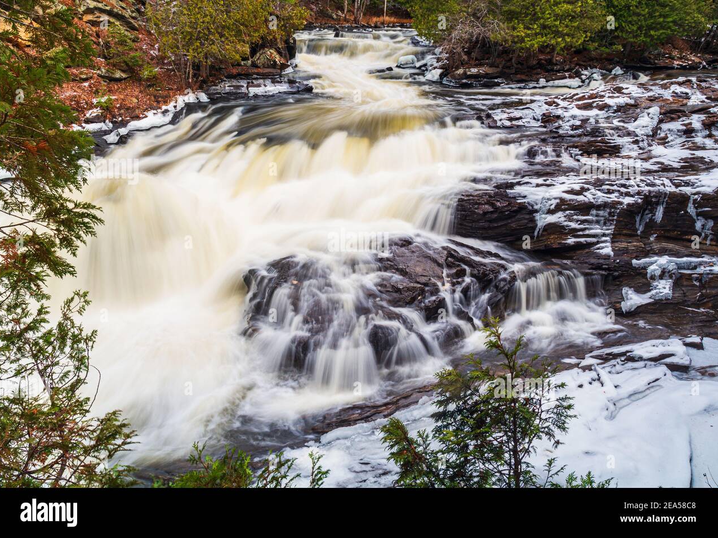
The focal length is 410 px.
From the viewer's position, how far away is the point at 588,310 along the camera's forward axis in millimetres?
7650

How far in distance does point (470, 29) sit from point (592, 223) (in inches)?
540

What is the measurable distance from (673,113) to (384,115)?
886 centimetres

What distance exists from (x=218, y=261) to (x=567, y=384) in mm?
7405

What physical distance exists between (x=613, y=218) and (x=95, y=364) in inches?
407

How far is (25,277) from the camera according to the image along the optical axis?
3334 mm

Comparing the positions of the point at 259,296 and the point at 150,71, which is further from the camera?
the point at 150,71

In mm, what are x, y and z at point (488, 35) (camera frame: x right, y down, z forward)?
(5740, -10346, 17997)

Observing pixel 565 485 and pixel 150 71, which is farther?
pixel 150 71

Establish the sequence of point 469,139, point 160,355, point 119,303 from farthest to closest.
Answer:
1. point 469,139
2. point 119,303
3. point 160,355

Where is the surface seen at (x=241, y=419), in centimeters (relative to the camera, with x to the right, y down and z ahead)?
(-172, 221, 595)

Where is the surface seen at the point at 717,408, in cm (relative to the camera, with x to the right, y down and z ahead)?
(430, 167, 488)

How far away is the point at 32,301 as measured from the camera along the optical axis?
25.4 ft

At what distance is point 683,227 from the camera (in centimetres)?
836

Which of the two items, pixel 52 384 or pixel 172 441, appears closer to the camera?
pixel 52 384

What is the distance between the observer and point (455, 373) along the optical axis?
11.1ft

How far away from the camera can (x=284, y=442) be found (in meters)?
5.50

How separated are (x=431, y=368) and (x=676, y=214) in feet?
20.7

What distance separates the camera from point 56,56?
370 centimetres

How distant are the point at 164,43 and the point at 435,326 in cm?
1571

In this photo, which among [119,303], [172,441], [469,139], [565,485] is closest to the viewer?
[565,485]

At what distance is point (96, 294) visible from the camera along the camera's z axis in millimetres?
8629
